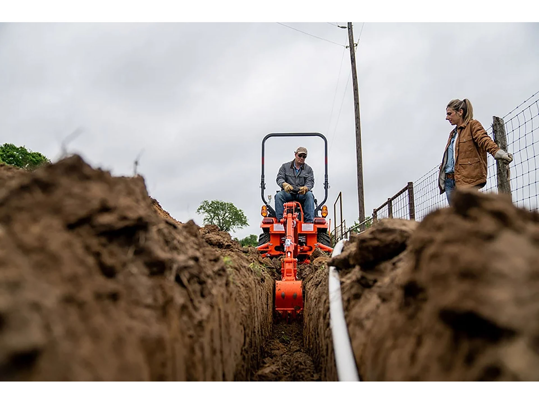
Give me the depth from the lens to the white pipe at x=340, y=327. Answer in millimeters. Looks like 3047 millimeters.
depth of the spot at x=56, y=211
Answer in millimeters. Its depth is about 2529 millimeters.
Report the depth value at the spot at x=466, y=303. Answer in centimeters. Roughly 226.6 centimeters.
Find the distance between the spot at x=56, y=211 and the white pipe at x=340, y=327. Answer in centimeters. I'd say 166.9 centimeters.
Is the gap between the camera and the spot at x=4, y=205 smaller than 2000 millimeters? No.
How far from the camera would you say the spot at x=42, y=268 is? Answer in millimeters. The spot at x=42, y=268 sits about 2339 millimeters away.
